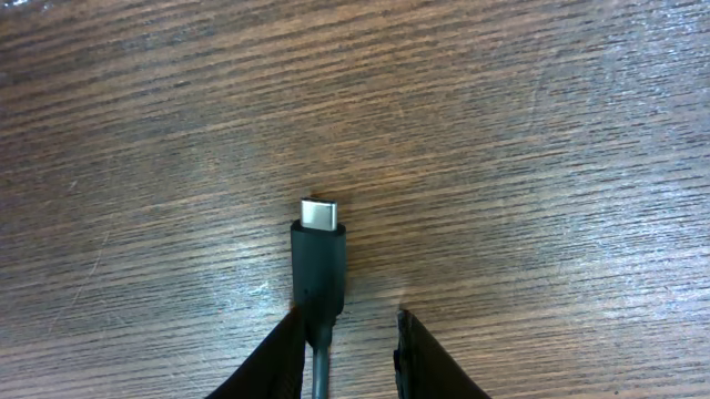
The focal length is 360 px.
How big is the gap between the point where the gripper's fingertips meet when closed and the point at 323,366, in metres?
0.015

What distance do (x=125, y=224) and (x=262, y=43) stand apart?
0.055m

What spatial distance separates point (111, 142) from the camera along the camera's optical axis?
79 millimetres

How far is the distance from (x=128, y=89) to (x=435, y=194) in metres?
0.070

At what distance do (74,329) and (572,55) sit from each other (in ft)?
0.462

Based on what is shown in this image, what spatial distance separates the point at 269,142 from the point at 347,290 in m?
0.042

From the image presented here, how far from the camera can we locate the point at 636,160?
7.7 centimetres

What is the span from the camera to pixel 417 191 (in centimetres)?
8.2

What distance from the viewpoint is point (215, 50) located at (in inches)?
2.82

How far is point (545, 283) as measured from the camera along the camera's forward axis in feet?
0.295

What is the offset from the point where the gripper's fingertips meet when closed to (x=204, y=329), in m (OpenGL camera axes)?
(-0.040, -0.001, -0.004)

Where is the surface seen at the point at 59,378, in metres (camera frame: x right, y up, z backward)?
(-0.088, -0.054, -0.107)

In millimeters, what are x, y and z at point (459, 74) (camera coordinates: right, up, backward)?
(22, 25, -72)

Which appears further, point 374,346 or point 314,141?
point 374,346

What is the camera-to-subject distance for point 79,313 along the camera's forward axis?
9.8 centimetres

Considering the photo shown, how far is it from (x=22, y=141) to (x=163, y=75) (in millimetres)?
37

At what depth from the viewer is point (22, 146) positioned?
8.0 cm

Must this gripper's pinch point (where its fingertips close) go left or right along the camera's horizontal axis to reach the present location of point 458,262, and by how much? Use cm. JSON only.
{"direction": "right", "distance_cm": 2.6}

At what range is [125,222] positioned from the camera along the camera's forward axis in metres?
0.087

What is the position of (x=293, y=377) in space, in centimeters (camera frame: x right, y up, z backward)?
(-1.3, -4.2, -8.3)

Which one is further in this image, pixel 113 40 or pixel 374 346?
pixel 374 346

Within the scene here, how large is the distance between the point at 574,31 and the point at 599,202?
3.8 cm

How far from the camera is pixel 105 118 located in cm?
7.7
